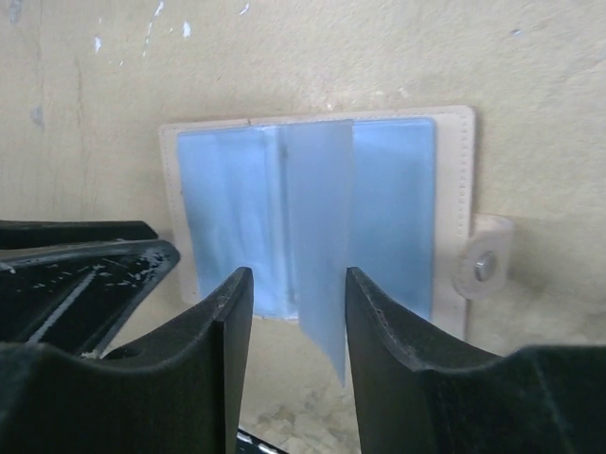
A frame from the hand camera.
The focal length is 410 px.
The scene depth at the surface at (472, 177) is 158 mm.
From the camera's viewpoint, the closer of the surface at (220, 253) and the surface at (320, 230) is the surface at (320, 230).
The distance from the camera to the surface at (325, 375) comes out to 213 mm.
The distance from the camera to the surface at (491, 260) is 161 mm.
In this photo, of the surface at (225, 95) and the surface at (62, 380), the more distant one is the surface at (225, 95).
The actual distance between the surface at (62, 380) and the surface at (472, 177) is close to 153 mm.
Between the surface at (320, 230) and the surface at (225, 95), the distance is 84 mm.
